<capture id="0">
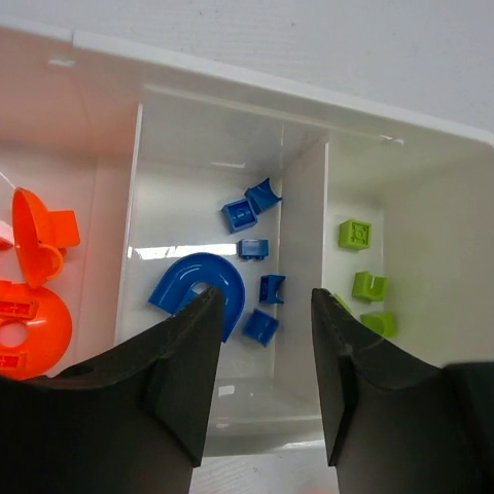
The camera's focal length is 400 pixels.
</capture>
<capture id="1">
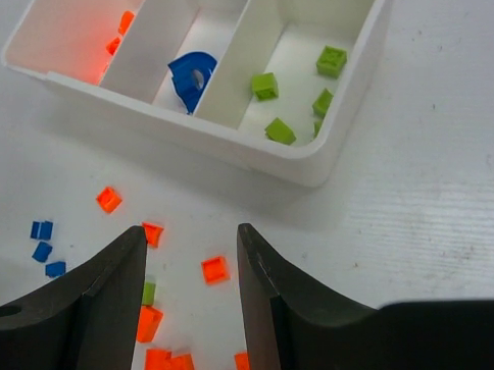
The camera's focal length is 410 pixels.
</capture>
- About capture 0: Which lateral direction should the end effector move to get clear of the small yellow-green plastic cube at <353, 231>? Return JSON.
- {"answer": "left"}
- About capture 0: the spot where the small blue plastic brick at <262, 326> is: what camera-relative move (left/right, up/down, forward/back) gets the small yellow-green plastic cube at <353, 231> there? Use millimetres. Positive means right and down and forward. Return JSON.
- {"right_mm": -57, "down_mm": 56, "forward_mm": -28}
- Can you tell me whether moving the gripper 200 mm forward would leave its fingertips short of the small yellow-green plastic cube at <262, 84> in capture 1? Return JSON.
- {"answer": false}
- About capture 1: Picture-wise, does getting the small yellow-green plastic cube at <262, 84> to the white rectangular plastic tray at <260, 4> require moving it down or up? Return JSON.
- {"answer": "up"}
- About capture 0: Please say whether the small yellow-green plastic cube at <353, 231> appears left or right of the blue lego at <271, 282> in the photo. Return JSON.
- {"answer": "right"}
